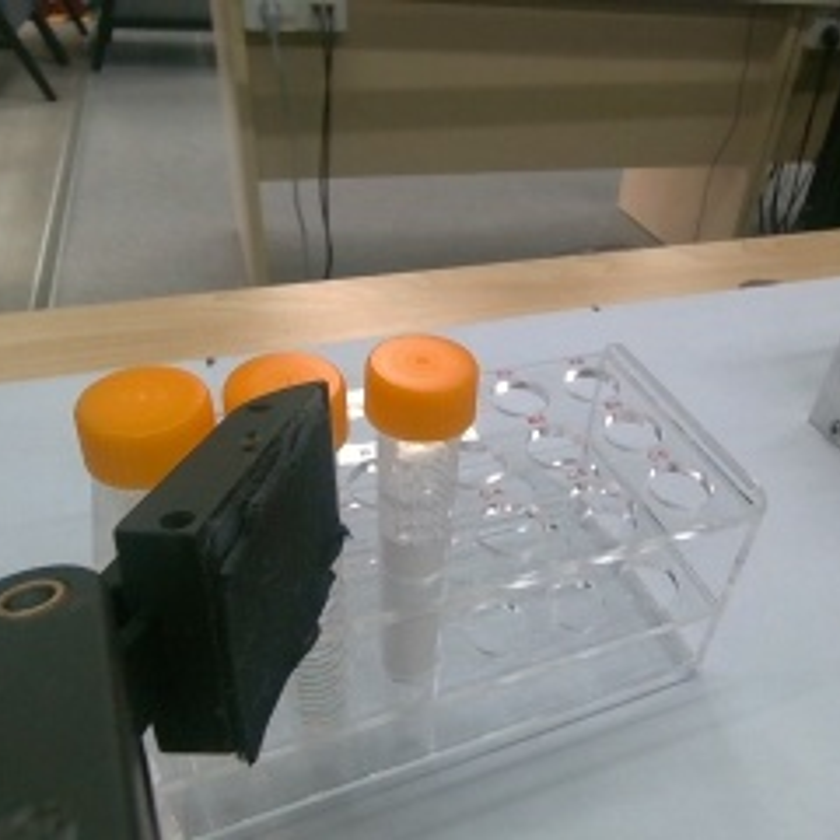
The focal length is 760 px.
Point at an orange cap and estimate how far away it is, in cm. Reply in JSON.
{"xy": [421, 365], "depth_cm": 13.9}
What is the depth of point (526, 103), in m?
1.510
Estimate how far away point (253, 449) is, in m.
0.080
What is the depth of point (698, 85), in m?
1.600
